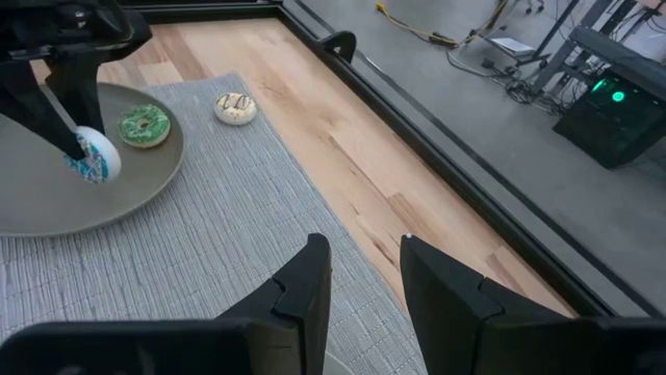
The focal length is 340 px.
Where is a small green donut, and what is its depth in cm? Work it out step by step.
Pixel: (144, 125)
Endpoints: (131, 145), (158, 108)
Size in pixels = √((158 − 131)² + (145 − 108)²) = 46 px
True size ≈ 4.8 cm
Depth = focal length × true size / size in pixels = 340 × 4.8 / 46 = 35.5 cm
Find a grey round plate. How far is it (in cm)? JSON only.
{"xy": [54, 204], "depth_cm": 28.7}
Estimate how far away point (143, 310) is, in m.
0.255
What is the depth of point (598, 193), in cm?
210.7
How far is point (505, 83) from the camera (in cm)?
285.1
